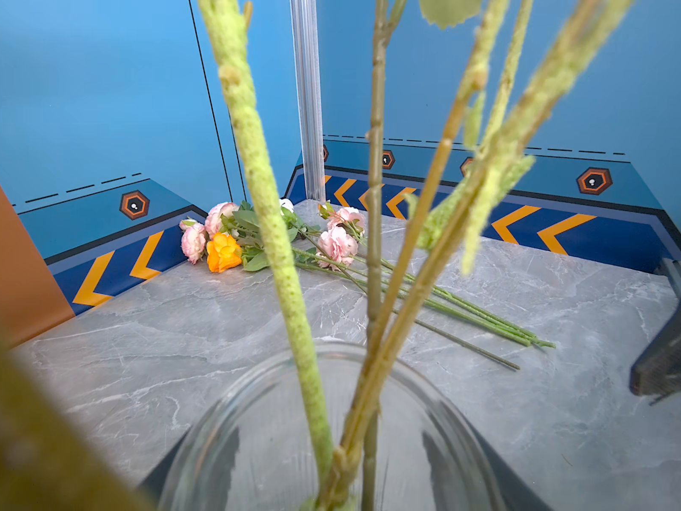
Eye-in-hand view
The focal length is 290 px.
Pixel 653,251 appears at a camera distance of 50.3 centimeters.
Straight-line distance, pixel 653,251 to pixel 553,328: 31.0 centimeters.
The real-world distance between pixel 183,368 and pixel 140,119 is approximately 37.9 centimeters.
